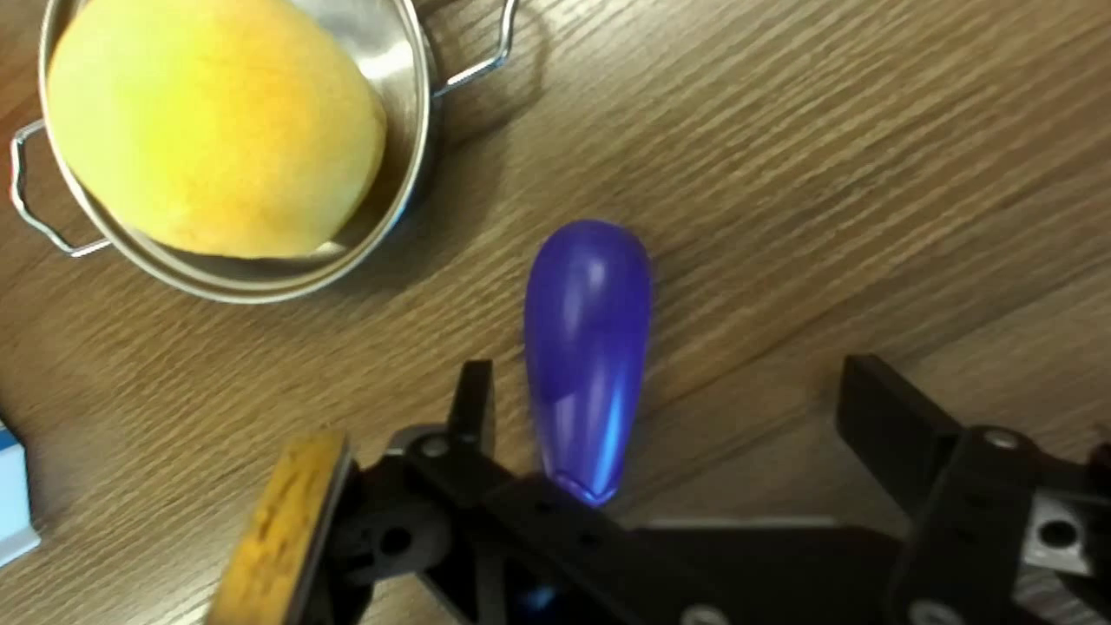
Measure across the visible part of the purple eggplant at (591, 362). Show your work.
Real size ≈ 3.1 cm
Opposite edges: (525, 355), (644, 369)
Size in the image = sqrt((644 - 525)^2 + (369 - 355)^2) = 120 px
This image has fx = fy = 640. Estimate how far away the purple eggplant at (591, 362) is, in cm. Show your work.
Depth = focal length * real size / size in the image = 640 * 3.1 / 120 = 16.5 cm
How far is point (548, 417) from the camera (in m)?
0.163
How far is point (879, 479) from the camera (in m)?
0.143
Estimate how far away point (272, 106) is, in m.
0.130
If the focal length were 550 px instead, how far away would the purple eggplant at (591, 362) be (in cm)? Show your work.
Depth = focal length * real size / size in the image = 550 * 3.1 / 120 = 14.2 cm
